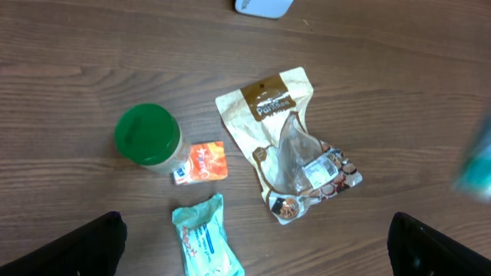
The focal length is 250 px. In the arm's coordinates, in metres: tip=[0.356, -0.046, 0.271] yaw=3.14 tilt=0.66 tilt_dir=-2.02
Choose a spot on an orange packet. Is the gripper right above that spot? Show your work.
Orange packet: at (205, 168)
Spot straight below the gripper: (183, 185)
Error right in the image ≈ 0.026 m
Error up in the image ≈ 0.025 m
Image right, in the arm's axes = (cos(yaw), sin(yaw)) = (cos(3.14), sin(3.14)) = (-1.000, 0.002)
Image up, in the arm's axes = (-sin(yaw), cos(yaw)) = (-0.002, -1.000)
Move = error right × image right + error up × image up = 0.026 × (-1.000, 0.002) + 0.025 × (-0.002, -1.000) = (-0.026, -0.025) m
Goal = tip + move = (0.356, -0.046) + (-0.026, -0.025) = (0.330, -0.071) m
Distance to move = √((-0.026)² + (-0.025)²) = 0.036 m
Lined up (within 0.02 m)? 0.036 ≥ 0.02, so no
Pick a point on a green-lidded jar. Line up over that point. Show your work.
Green-lidded jar: at (152, 144)
Spot straight below the gripper: (183, 185)
Error right in the image ≈ -0.041 m
Error up in the image ≈ 0.049 m
Image right, in the arm's axes = (cos(yaw), sin(yaw)) = (cos(3.14), sin(3.14)) = (-1.000, 0.002)
Image up, in the arm's axes = (-sin(yaw), cos(yaw)) = (-0.002, -1.000)
Move = error right × image right + error up × image up = -0.041 × (-1.000, 0.002) + 0.049 × (-0.002, -1.000) = (0.041, -0.049) m
Goal = tip + move = (0.356, -0.046) + (0.041, -0.049) = (0.397, -0.095) m
Distance to move = √(0.041² + (-0.049)²) = 0.064 m
Already lined up (within 0.02 m)? 0.064 ≥ 0.02, so no
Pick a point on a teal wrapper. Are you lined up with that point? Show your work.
Teal wrapper: at (210, 260)
Spot straight below the gripper: (183, 185)
Error right in the image ≈ 0.038 m
Error up in the image ≈ -0.098 m
Image right, in the arm's axes = (cos(yaw), sin(yaw)) = (cos(3.14), sin(3.14)) = (-1.000, 0.002)
Image up, in the arm's axes = (-sin(yaw), cos(yaw)) = (-0.002, -1.000)
Move = error right × image right + error up × image up = 0.038 × (-1.000, 0.002) + (-0.098) × (-0.002, -1.000) = (-0.038, 0.098) m
Goal = tip + move = (0.356, -0.046) + (-0.038, 0.098) = (0.318, 0.052) m
Distance to move = √((-0.038)² + 0.098²) = 0.105 m
Lined up (within 0.02 m)? 0.105 ≥ 0.02, so no
